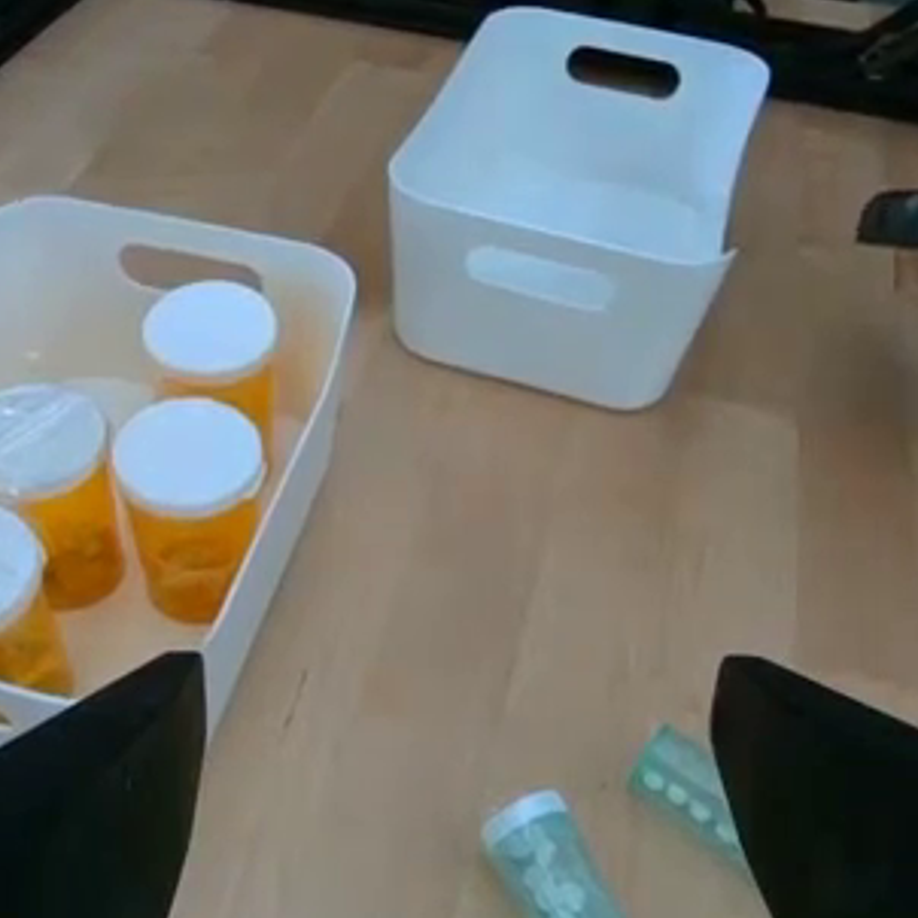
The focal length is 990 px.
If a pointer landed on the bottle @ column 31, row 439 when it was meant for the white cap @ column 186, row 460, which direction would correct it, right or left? right
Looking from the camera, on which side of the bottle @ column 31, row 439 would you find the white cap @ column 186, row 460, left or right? right
